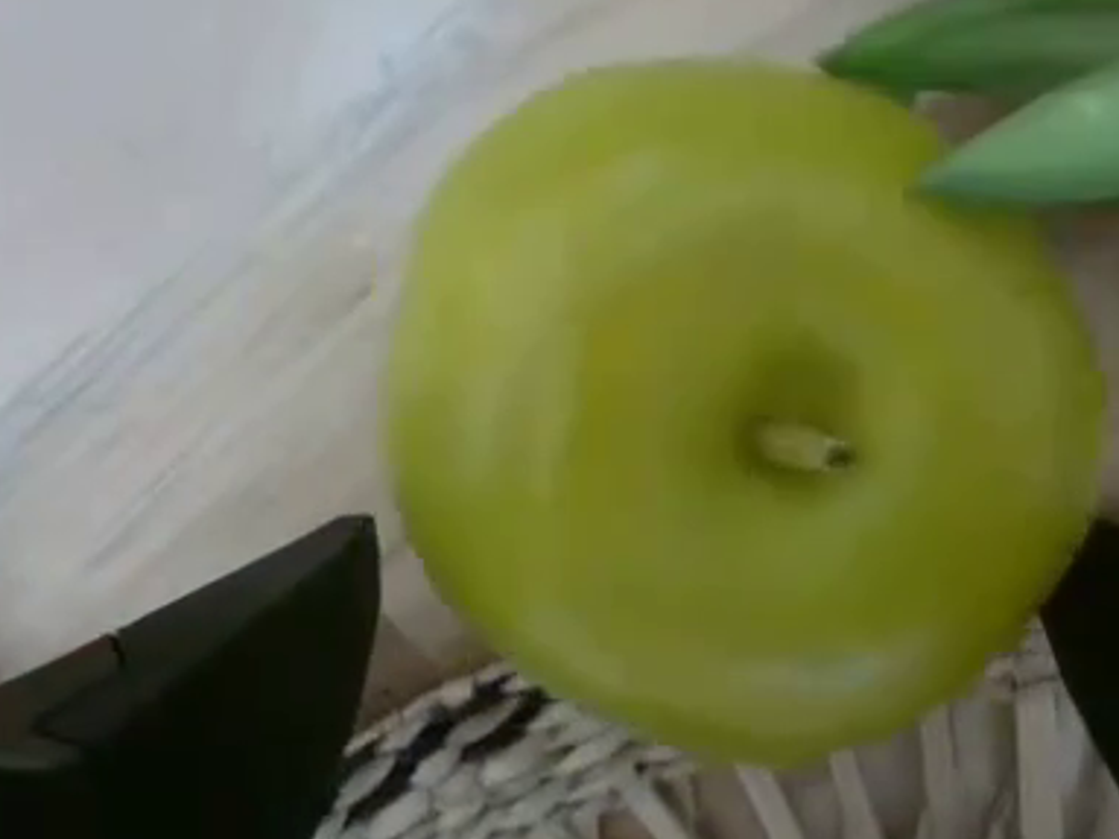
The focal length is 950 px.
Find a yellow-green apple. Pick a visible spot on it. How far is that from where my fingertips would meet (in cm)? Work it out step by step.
Where the fingertips would meet: pixel (707, 558), depth ≈ 11.0 cm
Yellow-green apple: pixel (740, 442), depth ≈ 8.1 cm
Forward = object depth - fingertip depth = 8.1 - 11.0 = -2.9 cm
Right of the fingertips ≈ 0.0 cm
Down from the fingertips ≈ -1.5 cm
Total distance = √(forward² + right² + down²) = √((-2.9)² + 0.0² + (-1.5)²) = 3.3 cm
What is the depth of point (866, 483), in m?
0.081
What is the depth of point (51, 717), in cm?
6.1
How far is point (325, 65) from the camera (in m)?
0.136
